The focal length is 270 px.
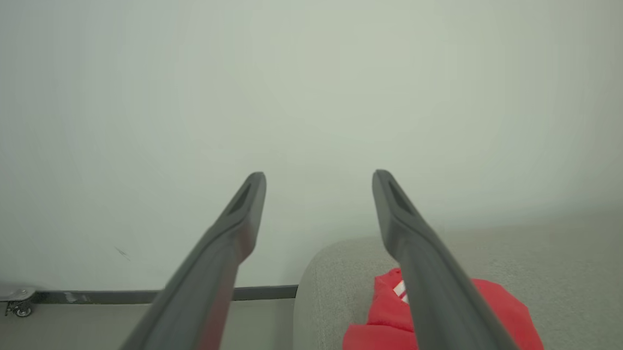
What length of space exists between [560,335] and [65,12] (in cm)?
94.1

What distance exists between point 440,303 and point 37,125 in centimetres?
85.2

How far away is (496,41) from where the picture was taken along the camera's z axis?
0.556m

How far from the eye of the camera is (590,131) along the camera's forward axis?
0.638m

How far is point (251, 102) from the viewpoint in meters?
0.590

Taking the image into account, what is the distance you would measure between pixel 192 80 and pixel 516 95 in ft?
2.282

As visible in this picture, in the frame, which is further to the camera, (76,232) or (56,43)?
(76,232)

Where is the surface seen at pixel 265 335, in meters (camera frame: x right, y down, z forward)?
(-0.124, 0.438, 0.706)

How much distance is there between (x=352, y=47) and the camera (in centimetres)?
55.4

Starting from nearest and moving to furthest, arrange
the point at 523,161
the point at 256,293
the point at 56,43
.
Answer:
the point at 56,43 < the point at 523,161 < the point at 256,293

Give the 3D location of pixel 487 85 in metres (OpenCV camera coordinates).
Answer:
(0.375, -0.190, 0.588)

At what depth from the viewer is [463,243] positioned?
1.567ft

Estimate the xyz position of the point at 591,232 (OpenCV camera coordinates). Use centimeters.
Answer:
(53.7, 11.0, 50.0)

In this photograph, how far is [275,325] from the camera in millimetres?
736

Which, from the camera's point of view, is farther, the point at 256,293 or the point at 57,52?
the point at 256,293

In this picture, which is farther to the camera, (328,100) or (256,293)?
(256,293)

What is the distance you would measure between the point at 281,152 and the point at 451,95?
391 mm

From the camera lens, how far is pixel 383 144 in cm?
63.4

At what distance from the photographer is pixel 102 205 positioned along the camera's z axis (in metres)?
0.669

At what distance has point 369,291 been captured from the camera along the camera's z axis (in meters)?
0.377

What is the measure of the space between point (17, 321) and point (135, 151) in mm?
657

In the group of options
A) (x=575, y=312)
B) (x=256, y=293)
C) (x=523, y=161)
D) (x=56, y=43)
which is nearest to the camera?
(x=575, y=312)

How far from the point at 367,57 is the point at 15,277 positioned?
3.765 ft
